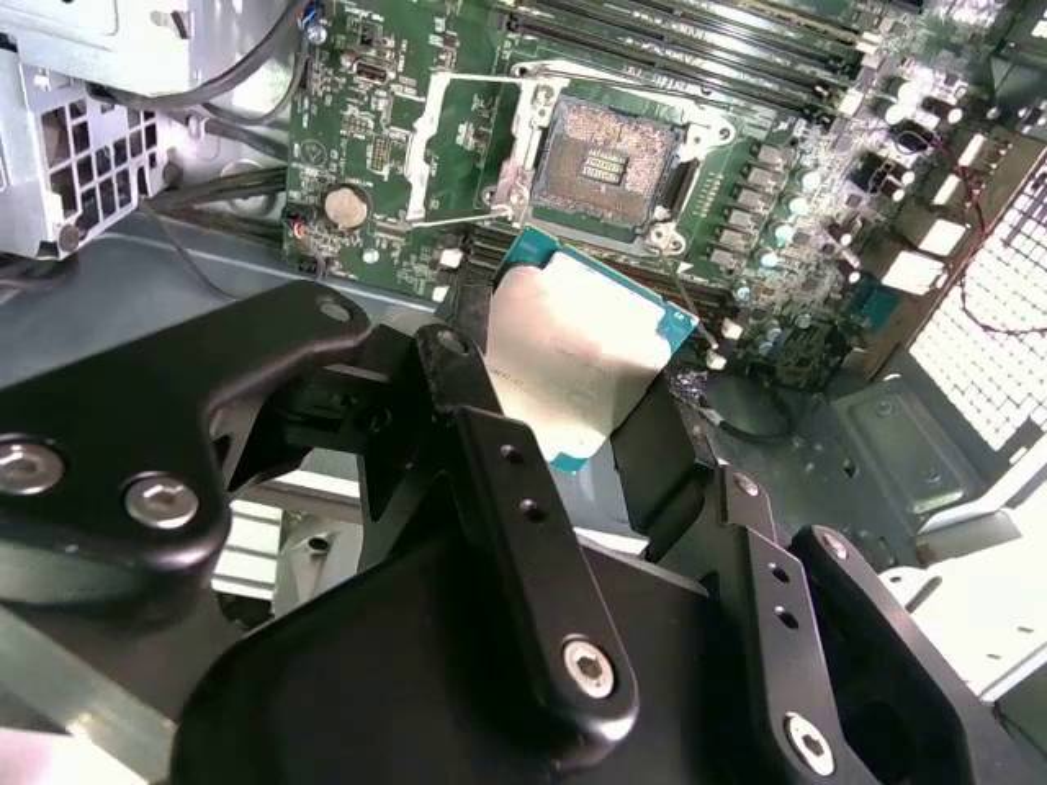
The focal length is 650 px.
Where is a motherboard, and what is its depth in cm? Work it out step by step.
Pixel: (743, 154)
Endpoints: (288, 194), (969, 194)
Apparent size = 969 - 288 = 681 px
Real size ≈ 31.4 cm
Depth = focal length * real size / apparent size = 650 * 31.4 / 681 = 30.0 cm
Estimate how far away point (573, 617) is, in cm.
6.7
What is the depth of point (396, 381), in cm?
10.7
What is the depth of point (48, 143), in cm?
22.9
